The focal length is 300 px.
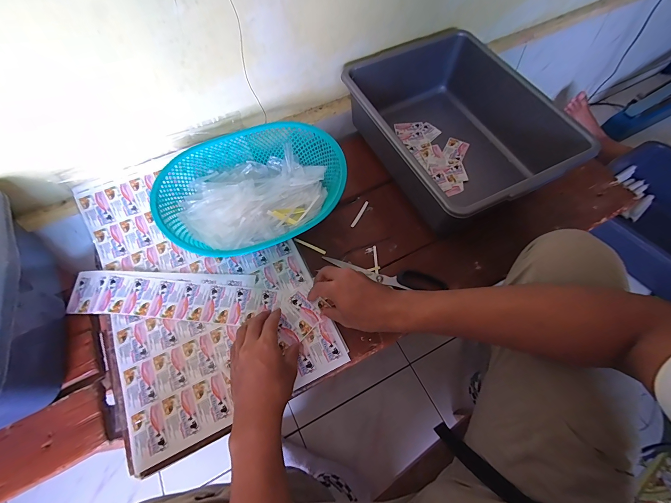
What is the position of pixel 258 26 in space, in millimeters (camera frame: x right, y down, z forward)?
(-126, -367, 487)

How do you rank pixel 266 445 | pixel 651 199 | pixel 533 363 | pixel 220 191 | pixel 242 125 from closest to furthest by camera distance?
pixel 266 445, pixel 533 363, pixel 220 191, pixel 242 125, pixel 651 199

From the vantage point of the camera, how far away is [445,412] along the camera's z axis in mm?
683

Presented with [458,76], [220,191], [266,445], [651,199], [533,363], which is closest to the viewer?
[266,445]

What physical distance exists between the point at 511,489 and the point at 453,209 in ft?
1.218

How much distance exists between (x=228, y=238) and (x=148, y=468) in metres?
0.332

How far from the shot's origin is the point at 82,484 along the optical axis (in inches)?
25.66

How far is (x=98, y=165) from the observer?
54.8 cm

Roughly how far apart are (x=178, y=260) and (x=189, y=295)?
74mm

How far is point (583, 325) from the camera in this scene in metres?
0.290

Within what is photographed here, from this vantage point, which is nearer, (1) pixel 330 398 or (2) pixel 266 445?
(2) pixel 266 445

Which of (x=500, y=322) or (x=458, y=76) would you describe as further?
(x=458, y=76)

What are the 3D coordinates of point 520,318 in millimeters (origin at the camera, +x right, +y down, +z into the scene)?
(197, 72, 317)

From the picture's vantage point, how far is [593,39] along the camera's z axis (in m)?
0.896

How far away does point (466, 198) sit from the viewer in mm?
733

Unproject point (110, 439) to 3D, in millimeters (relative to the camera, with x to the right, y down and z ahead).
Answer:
(-324, 271, 430)

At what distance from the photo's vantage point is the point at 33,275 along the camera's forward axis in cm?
47.6

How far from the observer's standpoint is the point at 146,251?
0.550 metres

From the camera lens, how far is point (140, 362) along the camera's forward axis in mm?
462

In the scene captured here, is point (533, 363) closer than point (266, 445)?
No

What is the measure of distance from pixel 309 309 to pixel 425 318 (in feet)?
0.650

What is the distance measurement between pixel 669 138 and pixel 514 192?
148.8 cm

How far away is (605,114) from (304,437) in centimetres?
150.8
